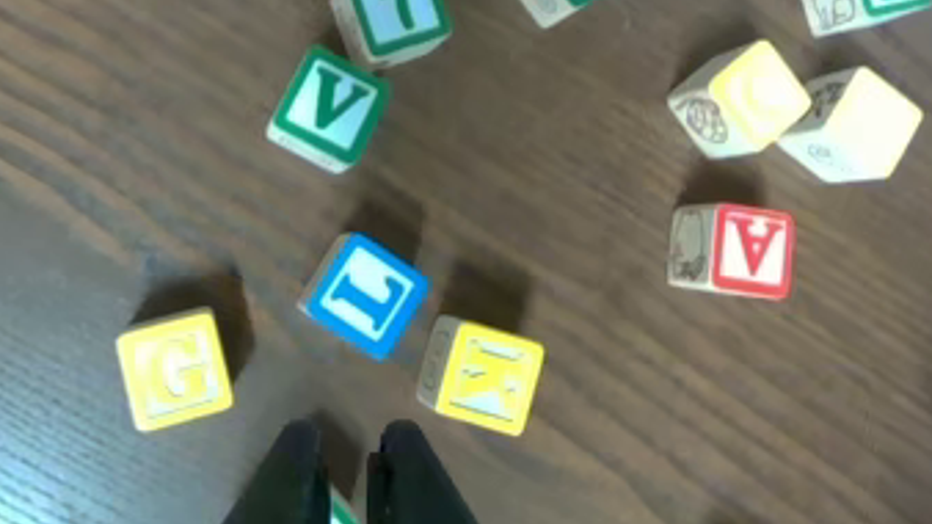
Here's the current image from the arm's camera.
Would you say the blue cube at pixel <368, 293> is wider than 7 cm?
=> No.
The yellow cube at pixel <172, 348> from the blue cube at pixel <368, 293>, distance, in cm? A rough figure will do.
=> Approximately 6 cm.
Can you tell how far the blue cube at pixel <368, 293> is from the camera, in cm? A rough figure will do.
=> About 28 cm from the camera.
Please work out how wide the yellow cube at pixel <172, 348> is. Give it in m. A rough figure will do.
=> Maybe 0.03 m.
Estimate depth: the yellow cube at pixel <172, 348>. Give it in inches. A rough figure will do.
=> That's 11 in.
